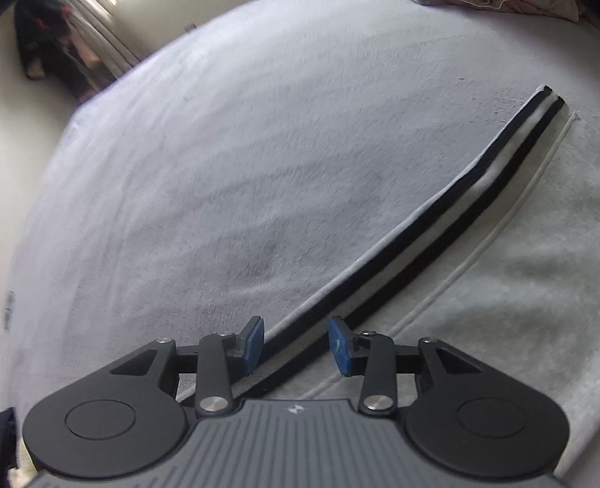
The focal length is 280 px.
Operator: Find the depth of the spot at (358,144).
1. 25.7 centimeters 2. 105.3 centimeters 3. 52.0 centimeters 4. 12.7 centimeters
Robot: 1. 25.7 centimeters
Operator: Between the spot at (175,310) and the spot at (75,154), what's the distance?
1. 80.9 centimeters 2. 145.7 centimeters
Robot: 1. 80.9 centimeters
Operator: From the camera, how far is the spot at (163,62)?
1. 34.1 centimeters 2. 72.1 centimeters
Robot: 2. 72.1 centimeters
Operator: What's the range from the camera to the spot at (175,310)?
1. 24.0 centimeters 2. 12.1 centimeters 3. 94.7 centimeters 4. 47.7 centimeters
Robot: 1. 24.0 centimeters
